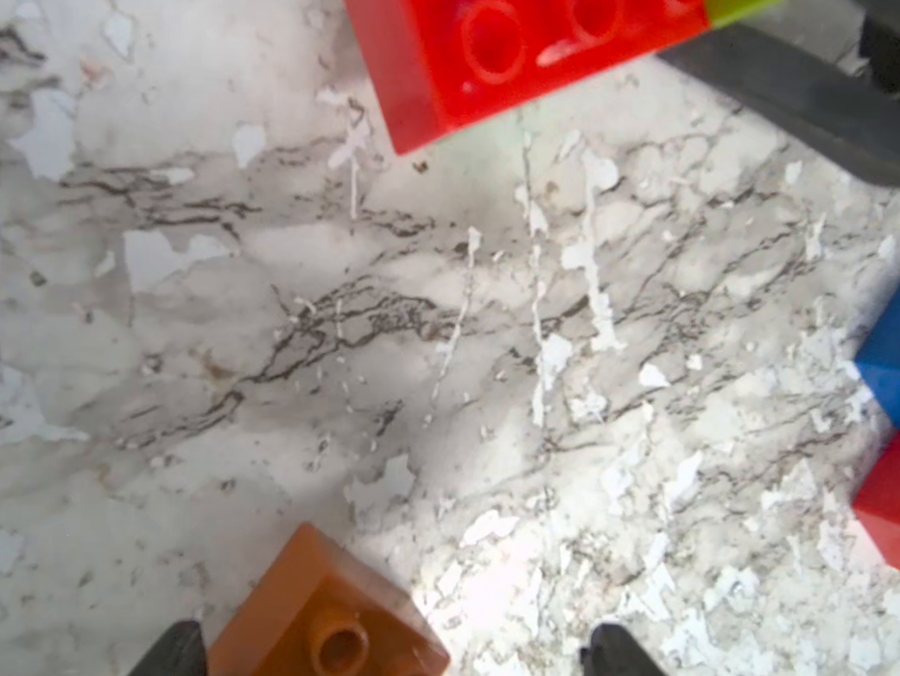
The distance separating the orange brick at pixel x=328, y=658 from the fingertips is 1.0 cm.
